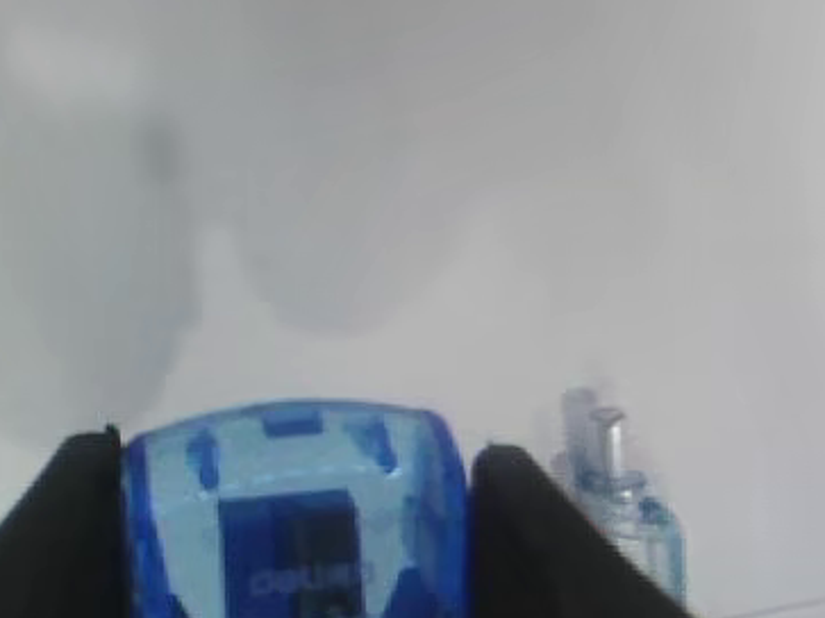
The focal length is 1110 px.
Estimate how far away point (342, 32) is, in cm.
17.0
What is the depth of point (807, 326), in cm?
19.1
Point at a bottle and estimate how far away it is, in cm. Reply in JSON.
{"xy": [617, 494], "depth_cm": 18.2}
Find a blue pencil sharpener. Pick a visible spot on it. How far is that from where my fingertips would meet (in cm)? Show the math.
Where the fingertips would meet: pixel (298, 522), depth: about 12.0 cm
Blue pencil sharpener: pixel (292, 528), depth: about 10.0 cm
Ahead = object depth - fingertip depth = 10.0 - 12.0 = -2.0 cm
Right of the fingertips: about -0.1 cm
Down from the fingertips: about -0.5 cm
Straight-line distance = sqrt(ahead^2 + right^2 + down^2) = sqrt((-2.0)^2 + (-0.1)^2 + (-0.5)^2) = 2.1 cm
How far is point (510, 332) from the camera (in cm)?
18.2
